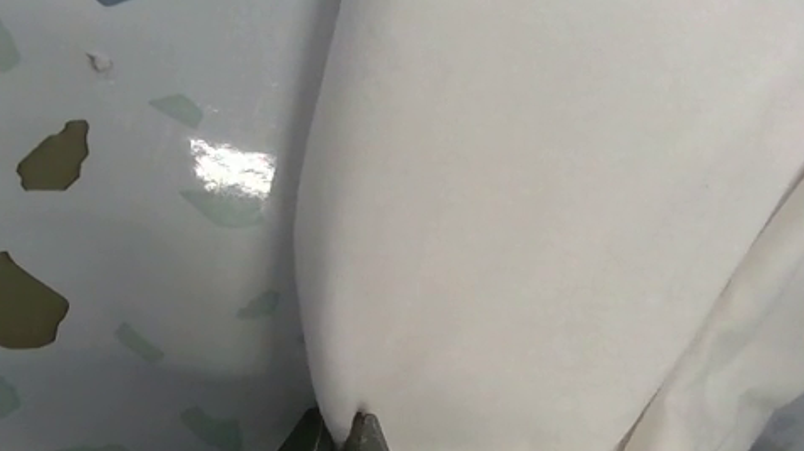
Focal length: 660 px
The axial distance from the jaws to the white cloth at (578,97) is 4.2 centimetres.
The lateral correction needed for the white cloth at (578,97) is to the right.
